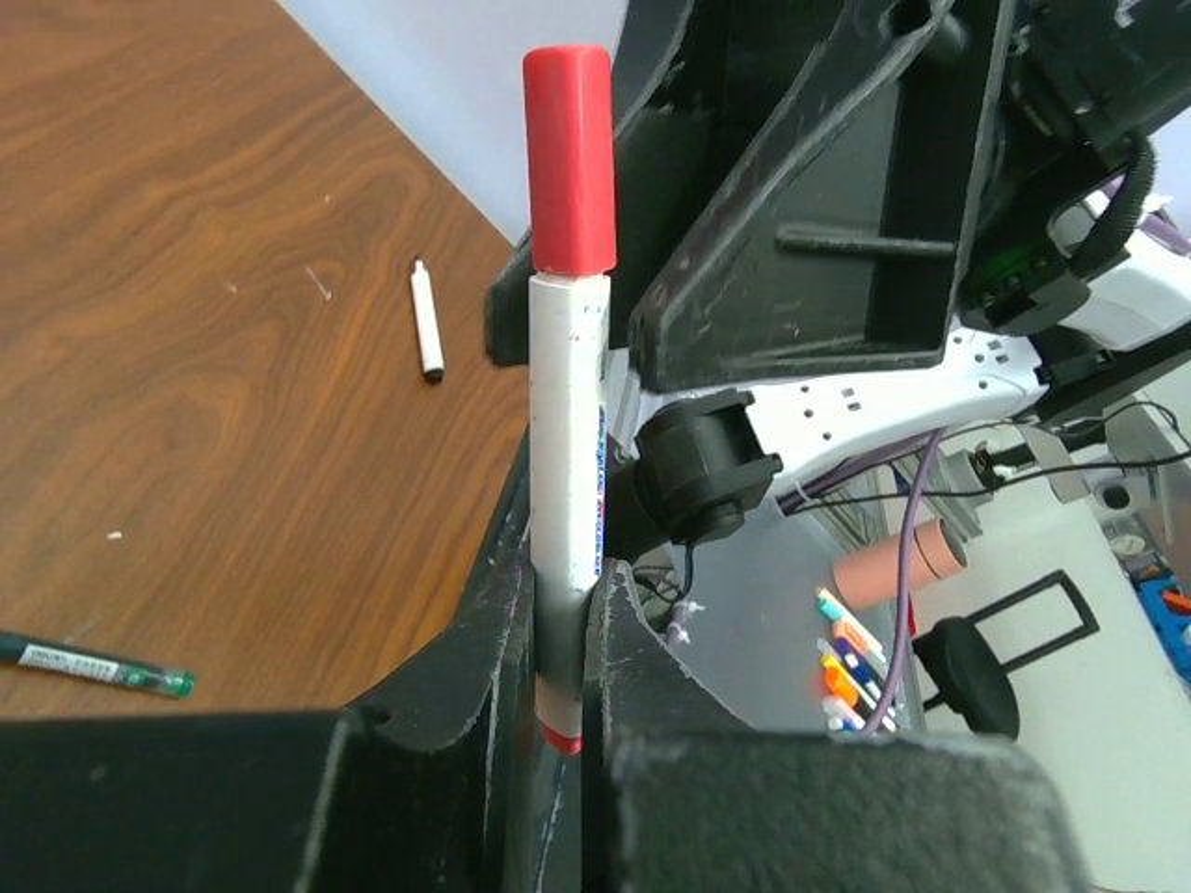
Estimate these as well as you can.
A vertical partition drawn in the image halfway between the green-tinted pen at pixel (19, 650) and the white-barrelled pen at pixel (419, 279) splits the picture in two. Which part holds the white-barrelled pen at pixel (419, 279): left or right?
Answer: Right.
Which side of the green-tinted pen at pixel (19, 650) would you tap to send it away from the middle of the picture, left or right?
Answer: Right.
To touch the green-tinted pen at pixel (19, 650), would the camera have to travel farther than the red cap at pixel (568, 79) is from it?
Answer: Yes.
